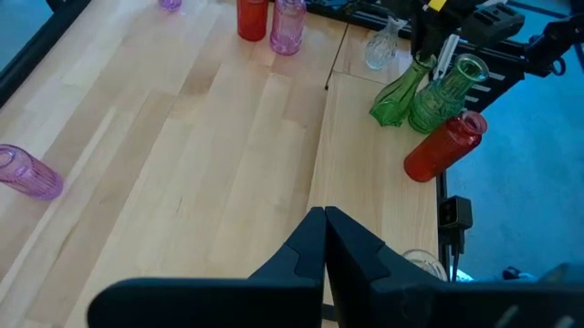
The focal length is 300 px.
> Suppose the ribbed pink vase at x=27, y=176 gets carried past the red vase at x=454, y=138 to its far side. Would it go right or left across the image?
right
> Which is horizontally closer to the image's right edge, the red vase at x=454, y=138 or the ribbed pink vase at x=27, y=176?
the red vase
